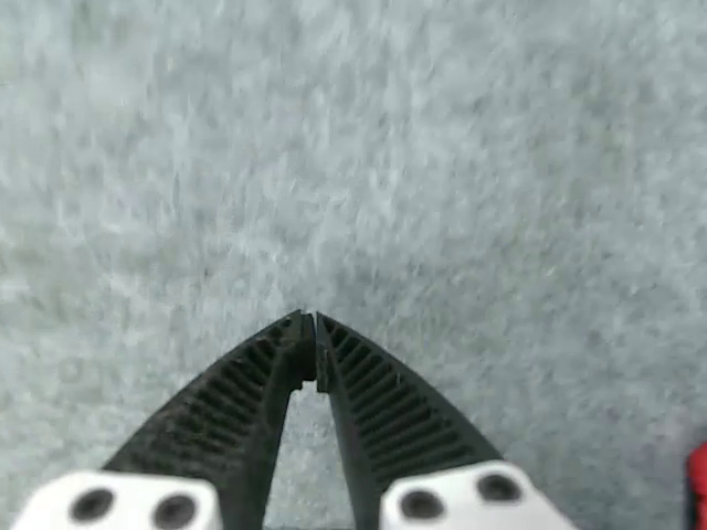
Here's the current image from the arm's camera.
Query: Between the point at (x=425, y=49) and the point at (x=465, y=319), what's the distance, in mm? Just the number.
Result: 83
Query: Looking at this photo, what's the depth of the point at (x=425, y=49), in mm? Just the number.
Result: 153
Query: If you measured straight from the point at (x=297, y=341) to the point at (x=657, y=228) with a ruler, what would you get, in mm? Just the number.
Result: 117
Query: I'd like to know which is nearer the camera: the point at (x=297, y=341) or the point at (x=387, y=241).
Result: point at (x=297, y=341)
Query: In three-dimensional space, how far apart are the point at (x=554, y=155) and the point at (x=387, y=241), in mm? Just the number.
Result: 58
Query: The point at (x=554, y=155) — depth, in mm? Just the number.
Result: 154
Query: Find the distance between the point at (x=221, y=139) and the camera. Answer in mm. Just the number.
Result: 151
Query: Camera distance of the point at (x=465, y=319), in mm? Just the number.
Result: 151
